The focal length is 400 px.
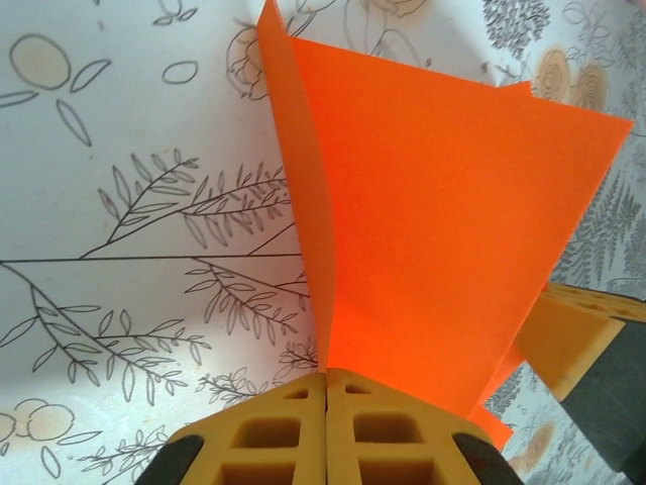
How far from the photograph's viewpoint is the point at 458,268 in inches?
4.23

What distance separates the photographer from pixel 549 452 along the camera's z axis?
12.19 inches

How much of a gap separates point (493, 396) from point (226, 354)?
0.176 m

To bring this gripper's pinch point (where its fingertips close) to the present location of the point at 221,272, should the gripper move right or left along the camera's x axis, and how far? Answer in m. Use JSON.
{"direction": "left", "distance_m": 0.028}

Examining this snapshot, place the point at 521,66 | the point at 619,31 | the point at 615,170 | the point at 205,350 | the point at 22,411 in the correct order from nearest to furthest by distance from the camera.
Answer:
the point at 22,411 → the point at 205,350 → the point at 521,66 → the point at 619,31 → the point at 615,170

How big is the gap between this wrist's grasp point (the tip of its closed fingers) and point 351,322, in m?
0.026

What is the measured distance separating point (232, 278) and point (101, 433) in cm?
5.0

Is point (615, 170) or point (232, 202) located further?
point (615, 170)

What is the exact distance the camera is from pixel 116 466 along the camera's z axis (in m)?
0.103

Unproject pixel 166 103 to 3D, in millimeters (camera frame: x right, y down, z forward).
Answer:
(-34, -31, 88)

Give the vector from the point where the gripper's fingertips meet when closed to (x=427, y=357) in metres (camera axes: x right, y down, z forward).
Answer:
(0.030, -0.001, 0.024)

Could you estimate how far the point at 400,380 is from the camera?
4.73 inches

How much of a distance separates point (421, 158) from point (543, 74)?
0.371 ft

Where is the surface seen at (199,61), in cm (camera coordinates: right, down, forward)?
(-2.7, -4.1, 9.0)

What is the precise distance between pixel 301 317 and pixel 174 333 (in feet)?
0.131

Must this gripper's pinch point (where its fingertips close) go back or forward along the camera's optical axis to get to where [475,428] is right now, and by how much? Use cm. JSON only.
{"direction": "back", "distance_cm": 2.9}

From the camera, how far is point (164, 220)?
94 mm

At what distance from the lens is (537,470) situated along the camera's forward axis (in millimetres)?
304

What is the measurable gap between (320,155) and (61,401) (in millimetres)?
85

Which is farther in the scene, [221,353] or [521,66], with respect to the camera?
[521,66]

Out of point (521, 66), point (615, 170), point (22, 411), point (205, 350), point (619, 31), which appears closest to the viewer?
point (22, 411)

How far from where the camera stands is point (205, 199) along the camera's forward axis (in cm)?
9.9

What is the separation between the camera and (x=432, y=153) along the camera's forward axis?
0.333 ft

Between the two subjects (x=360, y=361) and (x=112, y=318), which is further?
(x=360, y=361)

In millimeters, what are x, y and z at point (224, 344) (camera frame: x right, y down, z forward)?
(-27, 29, 113)

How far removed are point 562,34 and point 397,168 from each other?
132 millimetres

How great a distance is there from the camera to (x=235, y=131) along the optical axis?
0.099 m
